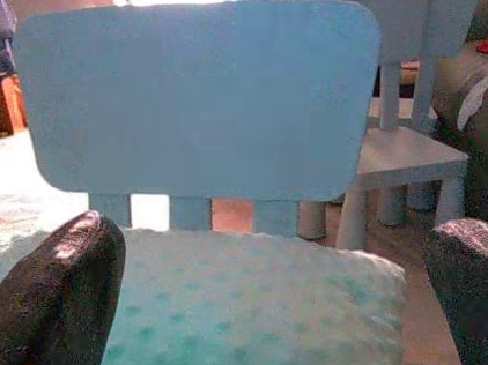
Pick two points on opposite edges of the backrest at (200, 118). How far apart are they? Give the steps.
True size ≈ 35.6 cm
Edge pixels: (29, 121), (365, 116)
Size in pixels = √((365 - 29)² + (121 - 116)²) = 336 px
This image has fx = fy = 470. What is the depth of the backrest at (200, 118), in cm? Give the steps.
Depth = focal length · true size / size in pixels = 470 · 35.6 / 336 = 49.8 cm
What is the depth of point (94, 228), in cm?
9.1
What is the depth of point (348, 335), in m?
0.29
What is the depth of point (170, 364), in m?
0.27
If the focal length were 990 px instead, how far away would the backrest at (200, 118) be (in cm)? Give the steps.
Depth = focal length · true size / size in pixels = 990 · 35.6 / 336 = 104.9 cm
